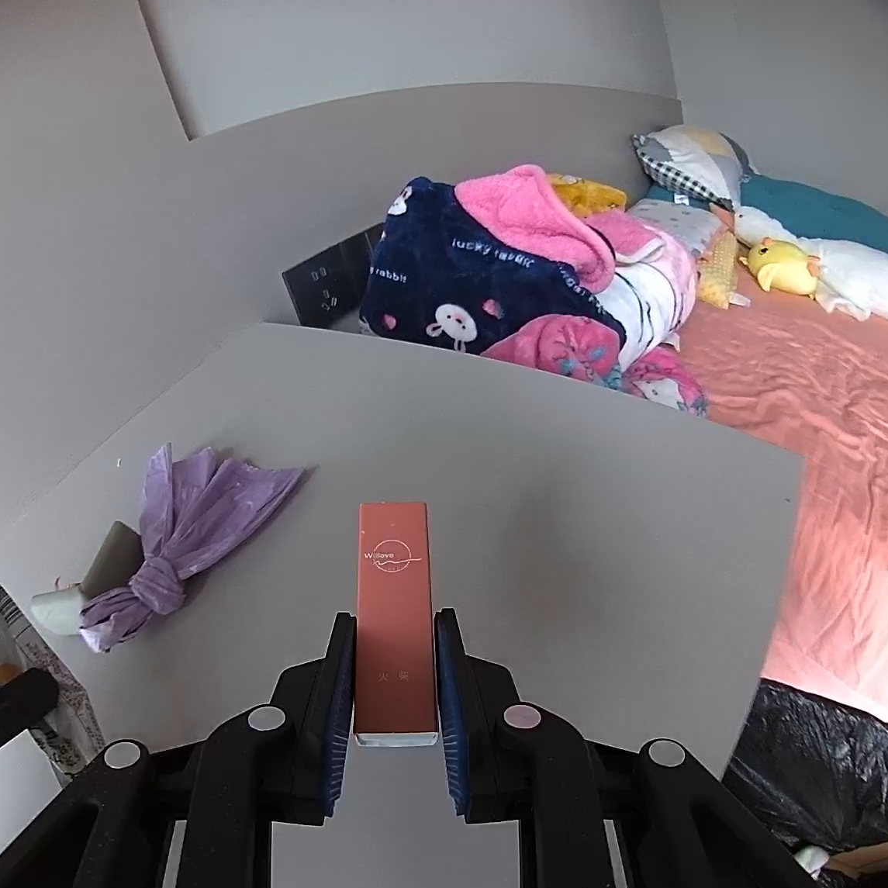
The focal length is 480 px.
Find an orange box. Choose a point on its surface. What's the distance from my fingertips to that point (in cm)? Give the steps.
Where the fingertips would meet: at (401, 640), depth: about 12.9 cm
Orange box: at (397, 713), depth: about 9.9 cm
Ahead = object depth - fingertip depth = 9.9 - 12.9 = -3.0 cm
Right of the fingertips: about -0.1 cm
Down from the fingertips: about 0.9 cm
Distance = sqrt(ahead^2 + right^2 + down^2) = sqrt((-3.0)^2 + (-0.1)^2 + 0.9^2) = 3.1 cm
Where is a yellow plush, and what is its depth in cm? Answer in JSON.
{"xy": [582, 195], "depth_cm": 51.0}
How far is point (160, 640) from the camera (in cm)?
21.2
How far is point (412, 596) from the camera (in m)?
0.12
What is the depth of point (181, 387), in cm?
40.8
